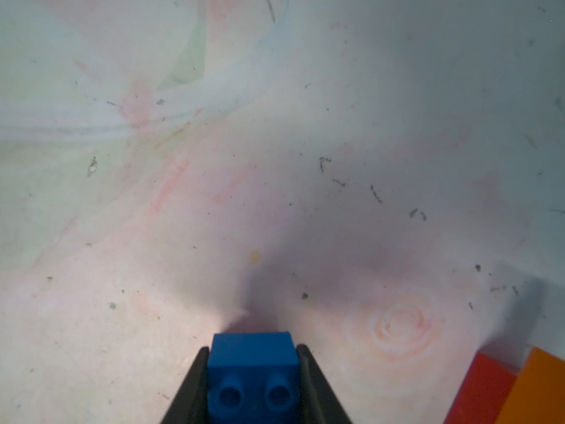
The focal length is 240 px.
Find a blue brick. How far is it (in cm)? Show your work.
Location: (252, 367)
Edges: (207, 378), (299, 378)
Apparent size = 299 - 207 = 92 px
Real size ~ 3.0 cm
Distance = focal length * real size / apparent size = 240 * 3.0 / 92 = 7.8 cm
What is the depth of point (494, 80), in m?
0.119
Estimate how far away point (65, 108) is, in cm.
10.7
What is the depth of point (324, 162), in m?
0.117
